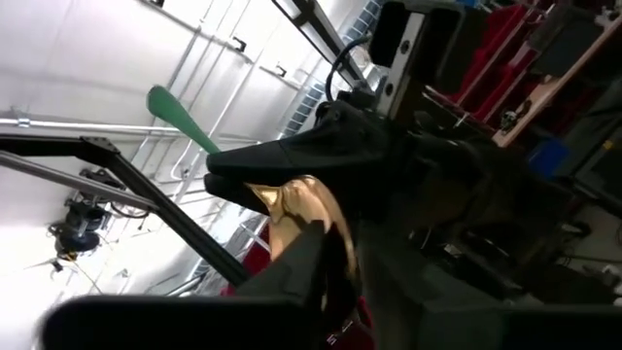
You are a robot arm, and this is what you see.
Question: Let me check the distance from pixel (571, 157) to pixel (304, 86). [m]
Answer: Best guess: 3.19 metres.

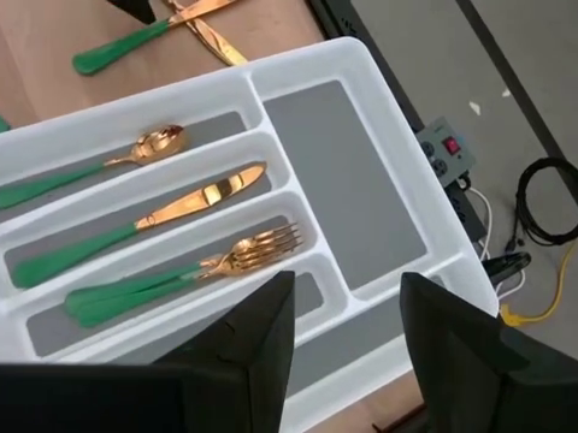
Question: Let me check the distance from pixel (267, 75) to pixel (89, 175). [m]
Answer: Best guess: 0.19 metres.

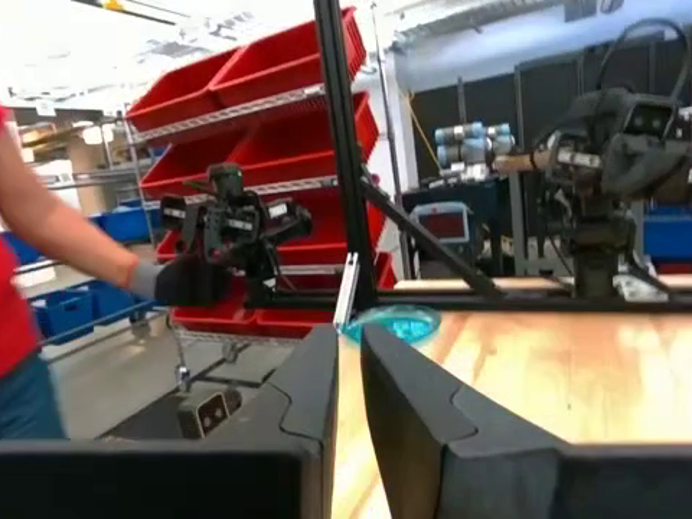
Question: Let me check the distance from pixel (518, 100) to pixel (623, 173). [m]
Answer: Best guess: 4.39 metres.

